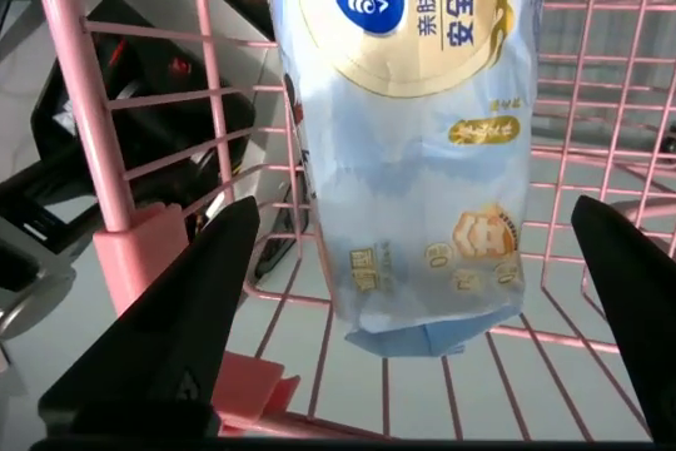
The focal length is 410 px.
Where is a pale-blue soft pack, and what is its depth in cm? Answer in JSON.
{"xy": [409, 69], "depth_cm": 10.9}
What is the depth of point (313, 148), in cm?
11.6
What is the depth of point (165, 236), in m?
0.144
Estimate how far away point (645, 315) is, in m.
0.099
